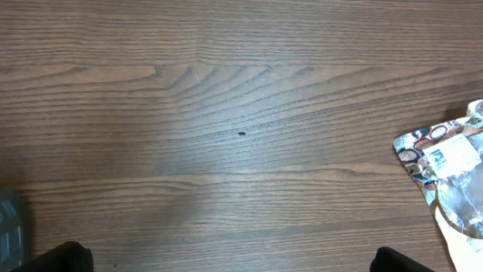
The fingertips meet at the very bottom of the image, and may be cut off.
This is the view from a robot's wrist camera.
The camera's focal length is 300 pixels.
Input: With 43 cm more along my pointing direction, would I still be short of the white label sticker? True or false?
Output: False
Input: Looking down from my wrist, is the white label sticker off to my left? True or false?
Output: False
